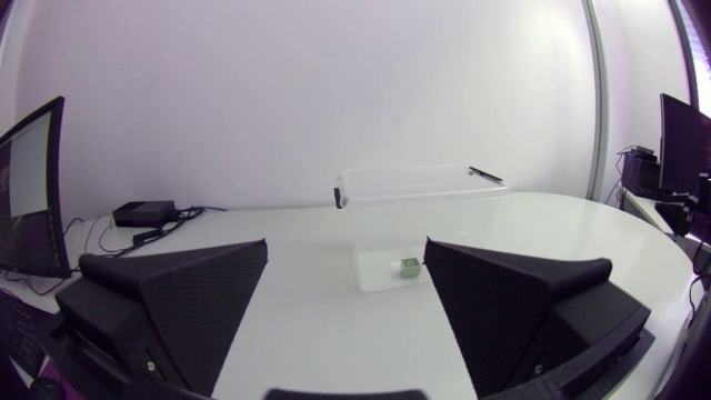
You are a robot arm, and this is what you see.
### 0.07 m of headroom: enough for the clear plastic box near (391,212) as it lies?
Nope.

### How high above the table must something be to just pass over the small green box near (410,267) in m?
0.05 m.

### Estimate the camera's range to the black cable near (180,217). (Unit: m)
0.70 m.

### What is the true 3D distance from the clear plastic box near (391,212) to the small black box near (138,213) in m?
0.79 m.

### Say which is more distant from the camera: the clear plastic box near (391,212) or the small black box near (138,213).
The small black box.

